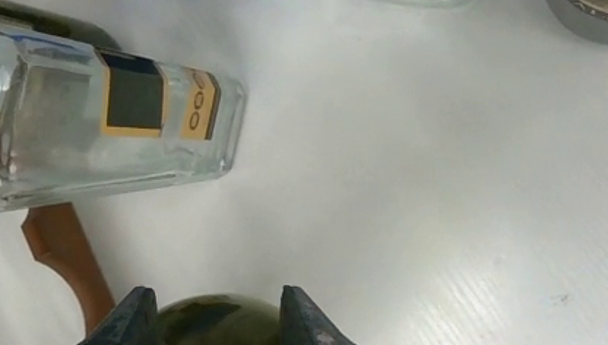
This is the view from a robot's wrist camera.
I want to know how far the point at [450, 300] is from the camera.
[A] 13.8 in
[B] 52.3 in
[C] 26.9 in
Answer: [A] 13.8 in
Depth of the point at [287, 317] from the viewer?
[A] 3.4 in
[B] 4.8 in
[C] 2.3 in
Answer: [B] 4.8 in
What's the depth of the point at [395, 40] in this frame?
[A] 13.9 in
[B] 6.8 in
Answer: [A] 13.9 in
In this picture, how far from the camera is the point at [390, 81]?
[A] 14.0 in
[B] 1.9 in
[C] 3.7 in
[D] 7.2 in
Answer: [A] 14.0 in
The point at [31, 225] and the point at [450, 300]: distance?
[A] 18.8 in
[B] 10.3 in
[C] 5.6 in
[D] 34.5 in
Answer: [B] 10.3 in
If I drew a straight line from the point at [532, 243] to the point at [390, 81], how long would it be?
[A] 9.1 in
[B] 4.4 in
Answer: [B] 4.4 in
